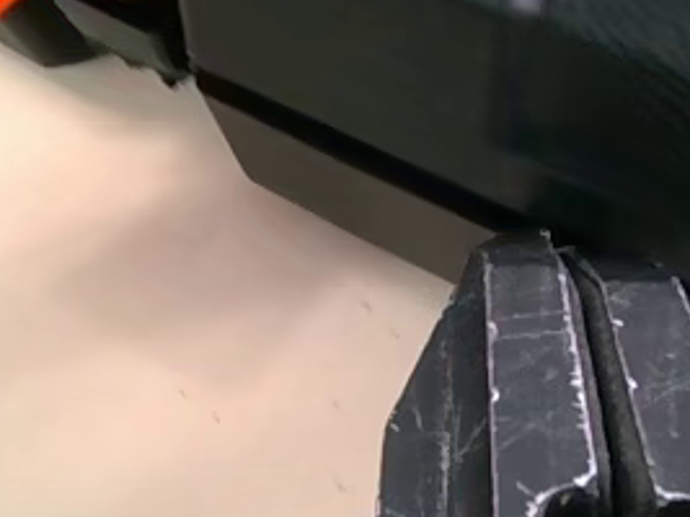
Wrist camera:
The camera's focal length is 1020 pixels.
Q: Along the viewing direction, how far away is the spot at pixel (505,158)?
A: approximately 91 mm
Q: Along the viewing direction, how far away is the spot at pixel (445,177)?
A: approximately 101 mm
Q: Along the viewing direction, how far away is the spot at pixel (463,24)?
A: approximately 84 mm
